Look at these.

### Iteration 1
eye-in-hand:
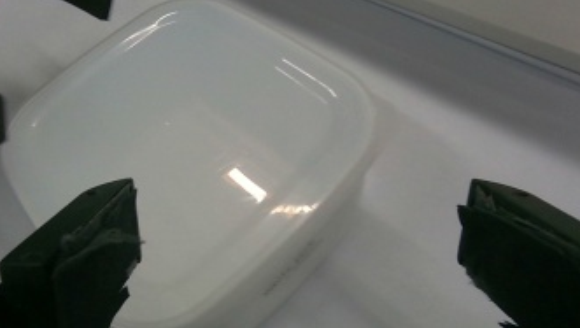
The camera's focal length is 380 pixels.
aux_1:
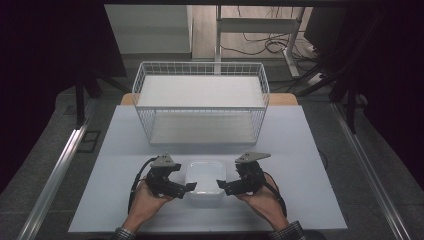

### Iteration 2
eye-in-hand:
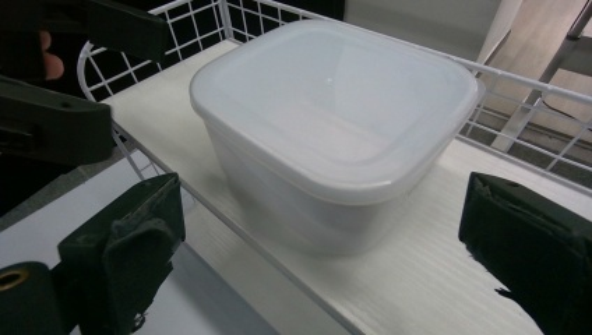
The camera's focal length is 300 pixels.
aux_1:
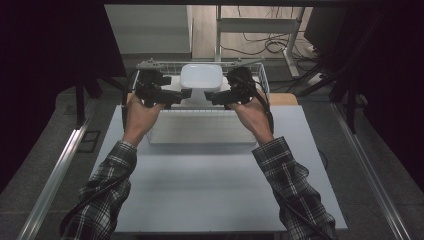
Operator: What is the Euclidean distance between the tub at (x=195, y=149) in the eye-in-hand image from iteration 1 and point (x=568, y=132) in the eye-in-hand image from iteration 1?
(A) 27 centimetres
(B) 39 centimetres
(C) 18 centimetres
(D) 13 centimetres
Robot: (C) 18 centimetres
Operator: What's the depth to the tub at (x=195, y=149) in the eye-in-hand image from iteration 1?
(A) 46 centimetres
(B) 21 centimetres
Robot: (B) 21 centimetres
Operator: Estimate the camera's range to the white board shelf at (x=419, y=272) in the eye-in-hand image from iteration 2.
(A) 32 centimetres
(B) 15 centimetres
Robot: (B) 15 centimetres
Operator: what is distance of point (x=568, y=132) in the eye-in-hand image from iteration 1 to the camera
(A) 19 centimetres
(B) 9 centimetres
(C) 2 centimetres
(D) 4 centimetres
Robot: (A) 19 centimetres
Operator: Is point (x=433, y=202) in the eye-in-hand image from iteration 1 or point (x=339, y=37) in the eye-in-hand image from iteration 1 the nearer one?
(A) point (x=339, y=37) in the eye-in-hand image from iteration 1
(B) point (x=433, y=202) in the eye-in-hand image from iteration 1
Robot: (B) point (x=433, y=202) in the eye-in-hand image from iteration 1
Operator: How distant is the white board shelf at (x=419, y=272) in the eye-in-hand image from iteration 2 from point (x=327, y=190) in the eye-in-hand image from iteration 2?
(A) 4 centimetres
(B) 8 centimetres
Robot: (B) 8 centimetres
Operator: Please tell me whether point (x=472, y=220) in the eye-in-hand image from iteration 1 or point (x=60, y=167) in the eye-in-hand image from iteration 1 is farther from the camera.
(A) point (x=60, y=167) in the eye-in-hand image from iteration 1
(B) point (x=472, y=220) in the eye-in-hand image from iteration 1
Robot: (A) point (x=60, y=167) in the eye-in-hand image from iteration 1
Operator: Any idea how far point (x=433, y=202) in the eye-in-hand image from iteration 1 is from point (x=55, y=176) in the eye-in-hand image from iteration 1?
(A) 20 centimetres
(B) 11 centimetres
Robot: (A) 20 centimetres
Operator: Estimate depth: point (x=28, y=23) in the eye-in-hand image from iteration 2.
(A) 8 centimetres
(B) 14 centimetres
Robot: (B) 14 centimetres
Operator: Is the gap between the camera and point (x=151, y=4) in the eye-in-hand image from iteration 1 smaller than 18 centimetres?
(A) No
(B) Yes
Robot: (A) No
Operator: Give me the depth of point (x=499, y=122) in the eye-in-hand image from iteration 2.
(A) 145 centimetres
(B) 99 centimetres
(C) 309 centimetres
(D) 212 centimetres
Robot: (A) 145 centimetres
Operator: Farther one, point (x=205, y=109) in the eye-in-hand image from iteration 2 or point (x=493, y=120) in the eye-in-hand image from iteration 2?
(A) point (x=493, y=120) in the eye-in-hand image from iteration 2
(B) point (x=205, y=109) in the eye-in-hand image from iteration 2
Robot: (A) point (x=493, y=120) in the eye-in-hand image from iteration 2
